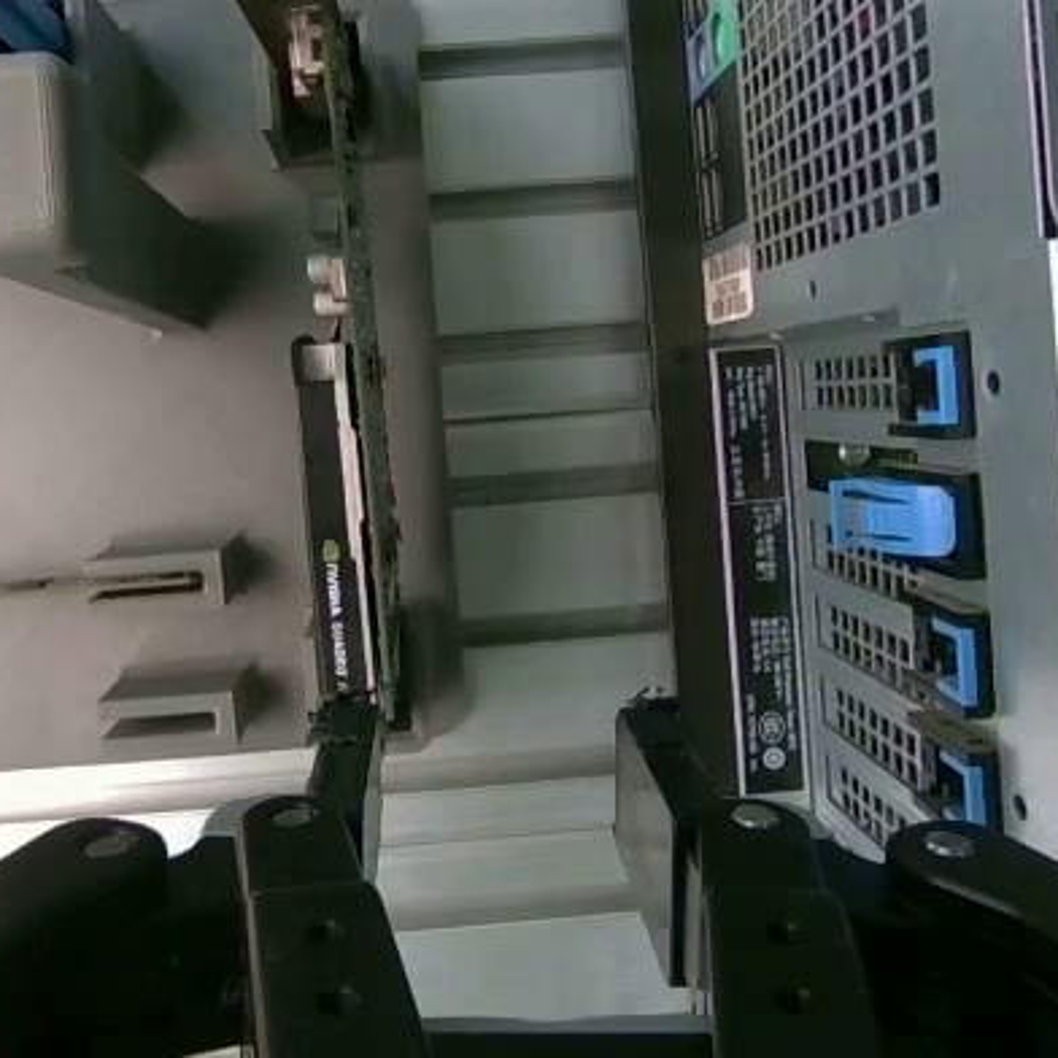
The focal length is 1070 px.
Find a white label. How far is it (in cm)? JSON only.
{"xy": [727, 273], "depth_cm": 26.0}
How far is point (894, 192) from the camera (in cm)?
17.2
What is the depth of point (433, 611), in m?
0.293
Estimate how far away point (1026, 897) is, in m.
0.090
